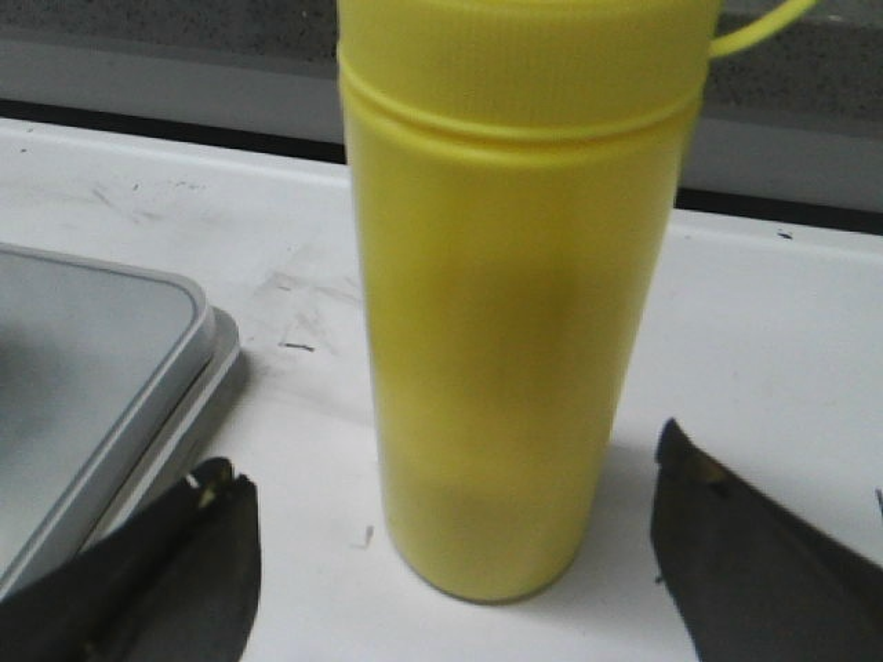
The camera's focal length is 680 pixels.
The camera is 7.6 in above the table.
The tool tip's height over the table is 3.5 in.
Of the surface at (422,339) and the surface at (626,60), the surface at (422,339) is lower.
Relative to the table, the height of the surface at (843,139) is 1.8 in.
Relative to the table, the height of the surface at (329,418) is 0.0 in.
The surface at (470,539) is 1.2 in above the table.
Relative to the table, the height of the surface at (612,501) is 0.0 in.
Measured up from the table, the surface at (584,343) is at 3.9 in.
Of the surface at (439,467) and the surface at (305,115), the surface at (439,467) is higher.
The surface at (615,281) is 4.5 in above the table.
